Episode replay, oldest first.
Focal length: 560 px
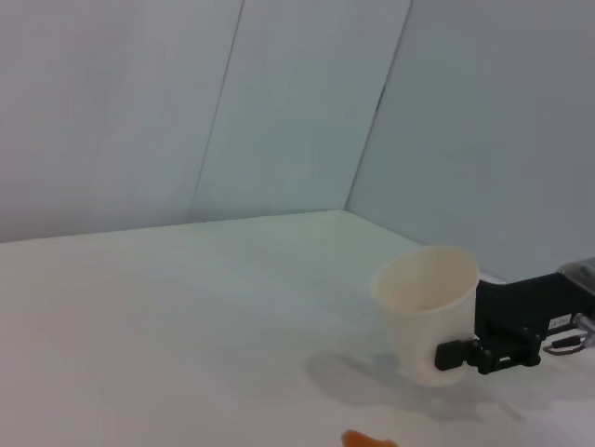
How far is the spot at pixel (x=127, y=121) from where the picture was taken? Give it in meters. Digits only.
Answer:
0.541
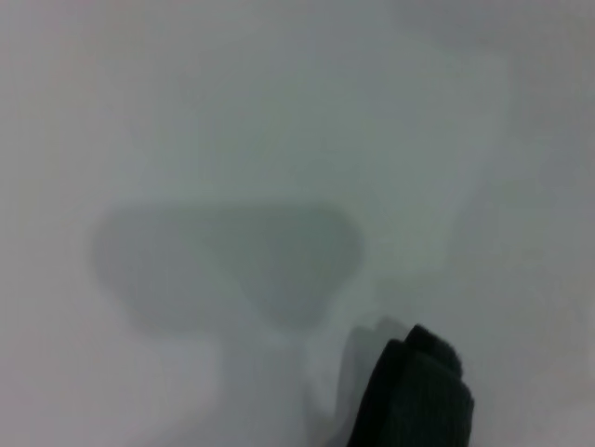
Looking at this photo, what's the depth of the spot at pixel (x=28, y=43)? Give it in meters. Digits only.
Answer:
0.249
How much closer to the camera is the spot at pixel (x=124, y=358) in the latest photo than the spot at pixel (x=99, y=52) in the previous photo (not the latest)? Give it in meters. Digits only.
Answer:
0.271
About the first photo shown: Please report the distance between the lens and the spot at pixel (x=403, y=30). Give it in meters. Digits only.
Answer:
0.925
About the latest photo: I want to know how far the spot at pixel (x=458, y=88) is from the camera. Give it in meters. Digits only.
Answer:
0.251
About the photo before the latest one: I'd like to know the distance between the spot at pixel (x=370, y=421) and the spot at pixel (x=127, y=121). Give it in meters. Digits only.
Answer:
0.347
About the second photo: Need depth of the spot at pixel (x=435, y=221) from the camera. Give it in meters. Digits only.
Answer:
0.236
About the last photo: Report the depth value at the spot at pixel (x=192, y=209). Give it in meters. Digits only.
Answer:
0.234
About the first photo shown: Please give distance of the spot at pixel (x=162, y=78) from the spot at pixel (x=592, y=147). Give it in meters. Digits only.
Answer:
0.601
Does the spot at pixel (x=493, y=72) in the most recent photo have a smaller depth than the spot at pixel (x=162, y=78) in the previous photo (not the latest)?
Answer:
Yes
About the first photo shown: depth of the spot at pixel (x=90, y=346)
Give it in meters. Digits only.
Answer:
0.369
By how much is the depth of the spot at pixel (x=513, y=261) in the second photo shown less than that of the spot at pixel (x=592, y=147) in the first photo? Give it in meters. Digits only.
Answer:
0.568
